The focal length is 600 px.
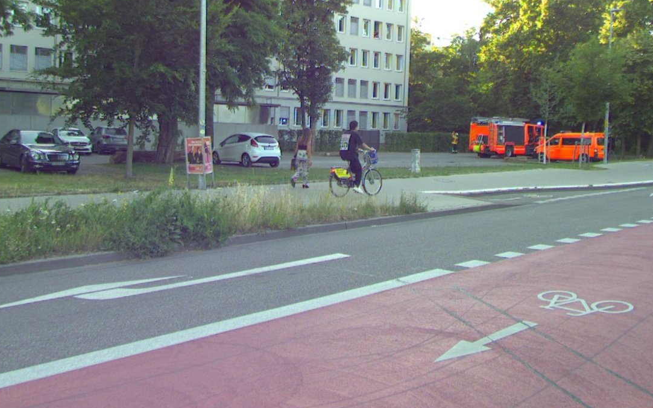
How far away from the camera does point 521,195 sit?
18.2 meters

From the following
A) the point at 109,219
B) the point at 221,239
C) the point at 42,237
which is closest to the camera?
the point at 42,237

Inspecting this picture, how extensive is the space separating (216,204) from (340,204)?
324 cm

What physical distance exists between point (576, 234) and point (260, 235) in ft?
17.1

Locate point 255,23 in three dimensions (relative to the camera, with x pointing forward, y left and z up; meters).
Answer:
(21.97, 2.67, 6.53)

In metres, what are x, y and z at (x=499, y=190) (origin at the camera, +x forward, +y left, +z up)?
(19.16, -5.16, 0.44)

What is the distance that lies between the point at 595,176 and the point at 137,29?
736 inches

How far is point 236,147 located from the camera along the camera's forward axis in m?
25.8

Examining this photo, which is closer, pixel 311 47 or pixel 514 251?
pixel 514 251

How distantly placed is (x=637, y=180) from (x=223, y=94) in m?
16.1

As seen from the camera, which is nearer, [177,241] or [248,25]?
[177,241]

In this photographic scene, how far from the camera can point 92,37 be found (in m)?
17.5

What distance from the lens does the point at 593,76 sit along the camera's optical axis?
103ft

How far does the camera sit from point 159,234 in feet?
26.7

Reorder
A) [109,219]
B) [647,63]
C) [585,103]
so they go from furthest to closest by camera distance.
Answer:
1. [647,63]
2. [585,103]
3. [109,219]

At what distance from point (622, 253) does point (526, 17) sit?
59.5 meters

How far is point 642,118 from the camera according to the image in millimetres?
51013

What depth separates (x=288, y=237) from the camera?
9487mm

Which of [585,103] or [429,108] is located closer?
[585,103]

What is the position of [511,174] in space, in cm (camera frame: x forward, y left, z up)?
(2397, -693, 114)

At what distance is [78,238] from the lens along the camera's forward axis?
7.55 m

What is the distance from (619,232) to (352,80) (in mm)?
54241

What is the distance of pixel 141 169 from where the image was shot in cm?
2030
